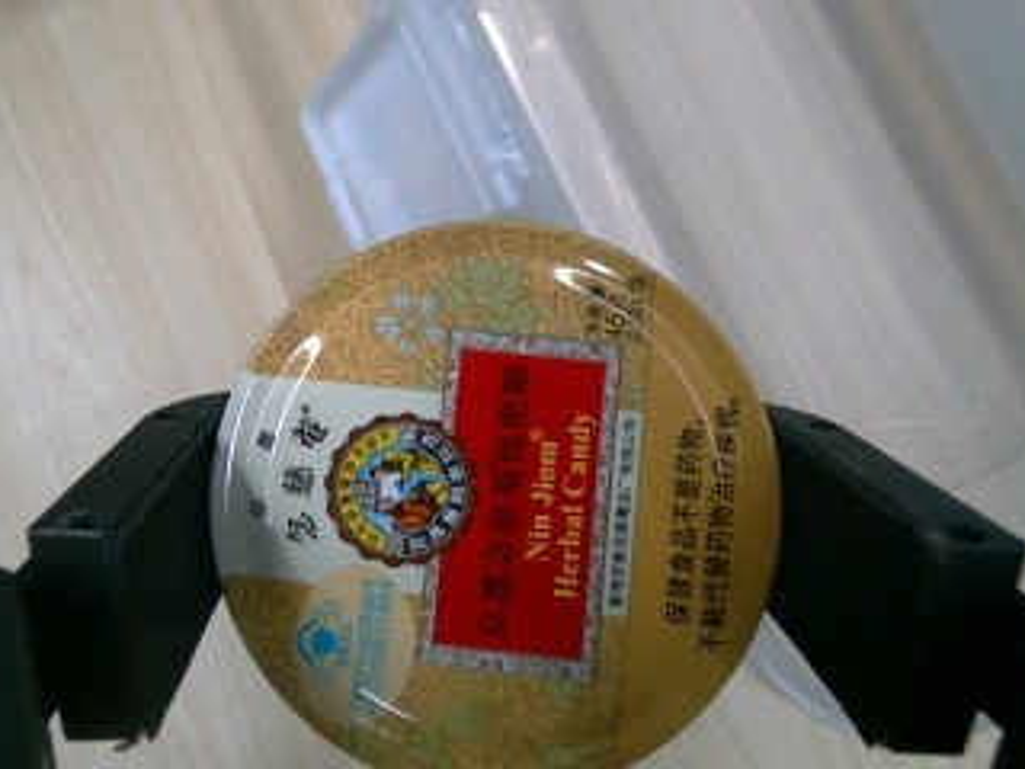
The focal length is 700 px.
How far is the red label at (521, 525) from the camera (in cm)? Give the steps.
True span ≈ 3.4 cm
Edge pixels: (509, 653), (537, 356)
Apparent span = √((537 − 509)² + (653 − 356)²) = 298 px
Depth = focal length × true span ÷ apparent span = 700 × 3.4 ÷ 298 = 8.0 cm
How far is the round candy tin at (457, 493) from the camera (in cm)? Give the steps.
True span ≈ 6.6 cm
Edge pixels: (216, 493), (776, 493)
Apparent span = 776 − 216 = 560 px
Depth = focal length × true span ÷ apparent span = 700 × 6.6 ÷ 560 = 8.2 cm
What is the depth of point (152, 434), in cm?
8.6
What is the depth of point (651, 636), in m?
0.079
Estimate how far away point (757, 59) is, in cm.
26.5
